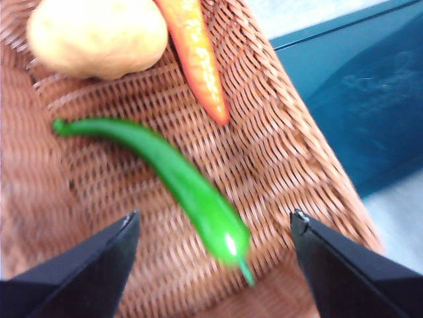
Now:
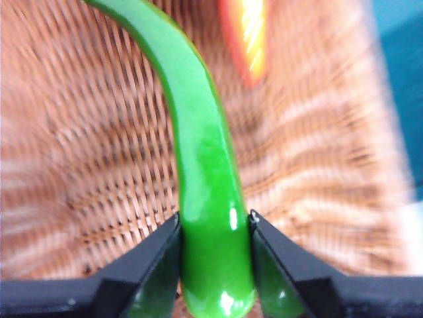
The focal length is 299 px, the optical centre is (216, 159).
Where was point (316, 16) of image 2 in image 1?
[256, 69]
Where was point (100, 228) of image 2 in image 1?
hidden
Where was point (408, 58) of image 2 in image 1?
[341, 84]
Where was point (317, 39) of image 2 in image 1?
[260, 84]
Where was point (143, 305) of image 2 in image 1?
on the gripper
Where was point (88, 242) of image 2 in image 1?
hidden
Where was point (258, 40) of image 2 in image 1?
[219, 92]
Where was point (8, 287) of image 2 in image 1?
on the gripper
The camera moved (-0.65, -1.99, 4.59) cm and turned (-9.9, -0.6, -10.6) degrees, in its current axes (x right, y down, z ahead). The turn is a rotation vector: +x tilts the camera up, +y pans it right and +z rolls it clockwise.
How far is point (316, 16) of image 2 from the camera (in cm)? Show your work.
Same point in image 1: (256, 69)
Lens distortion: small
Without the rotation = (256, 69) rotated by (9.9, 0.6, 10.6) degrees = (284, 19)
Shift in x = 284 - 316 = -32 px
Pixels from centre = 284 - 216 = 68 px
Depth = (focal length * move right - pixels from centre * move ahead) / shift = (299 * (-0.65) - 68 * 4.59) / (-32) = (-194.35 - 312.12) / (-32) = -506.47 / (-32) = 15.8 cm
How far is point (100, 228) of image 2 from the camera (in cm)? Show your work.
Same point in image 1: hidden, so can't triangulate
Depth ~ 17.8 cm
